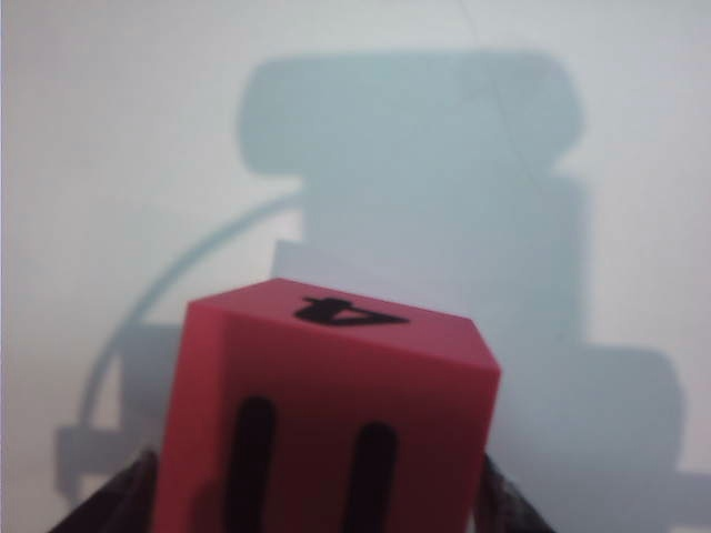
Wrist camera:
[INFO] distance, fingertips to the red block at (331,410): 0.02 meters
